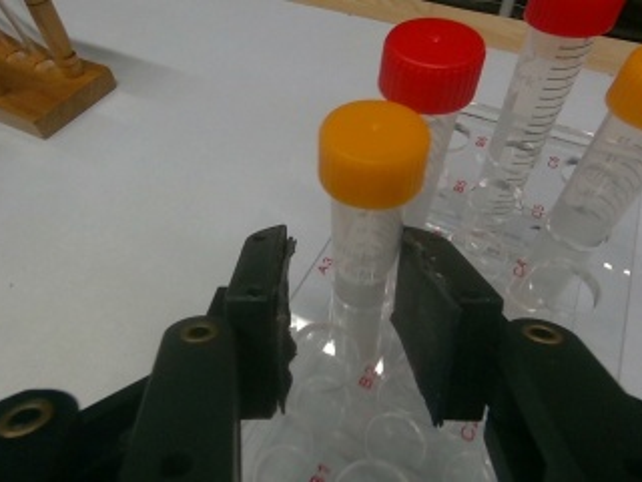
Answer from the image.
| nearer the camera, pixel (480, 163) or pixel (486, 338) | pixel (486, 338) |
| range to the red-capped tube near (432, 91) | 87 millimetres |
| viewer distance to pixel (420, 117) | 83 millimetres |
| the red-capped tube near (432, 91) → pixel (480, 163) length | 70 millimetres |
| pixel (332, 63) camera depth | 320 millimetres |
| measured distance pixel (332, 63) to pixel (207, 292) | 205 millimetres |
| pixel (344, 31) z distance from camera | 351 millimetres |
